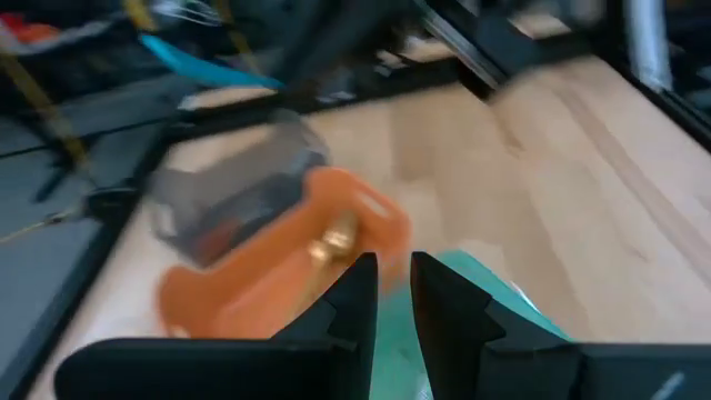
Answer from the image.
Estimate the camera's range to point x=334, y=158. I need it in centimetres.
50.9 centimetres

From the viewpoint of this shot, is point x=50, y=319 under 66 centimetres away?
Yes

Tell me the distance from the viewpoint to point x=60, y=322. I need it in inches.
15.5 inches

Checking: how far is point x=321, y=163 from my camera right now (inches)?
16.5 inches

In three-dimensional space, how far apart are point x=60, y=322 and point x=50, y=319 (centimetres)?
1.2 centimetres

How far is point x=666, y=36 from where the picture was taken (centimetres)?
52.5 centimetres

